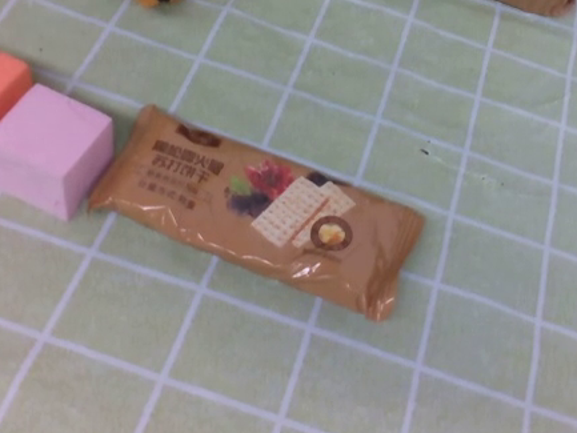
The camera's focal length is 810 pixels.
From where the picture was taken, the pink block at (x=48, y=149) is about 12.8 inches away.
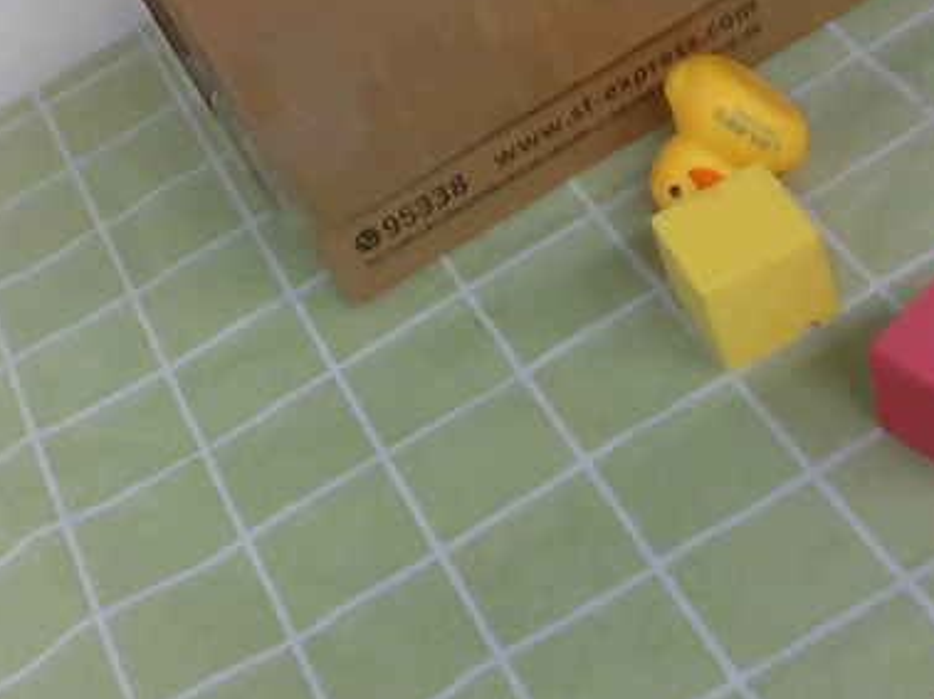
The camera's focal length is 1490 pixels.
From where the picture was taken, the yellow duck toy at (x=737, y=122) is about 17.4 inches away.
